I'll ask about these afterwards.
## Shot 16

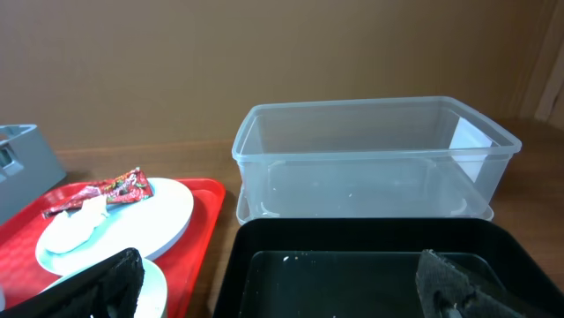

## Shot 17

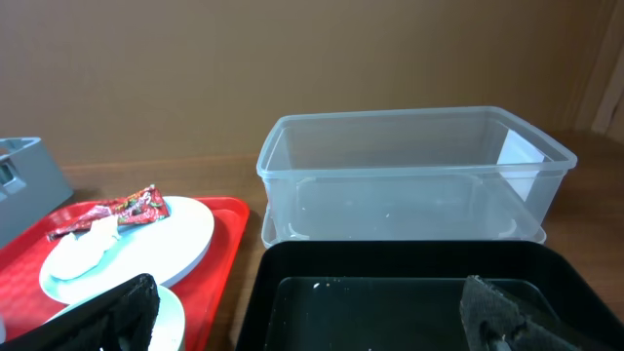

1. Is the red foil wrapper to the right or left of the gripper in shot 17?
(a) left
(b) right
(a)
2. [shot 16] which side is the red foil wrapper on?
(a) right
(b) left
(b)
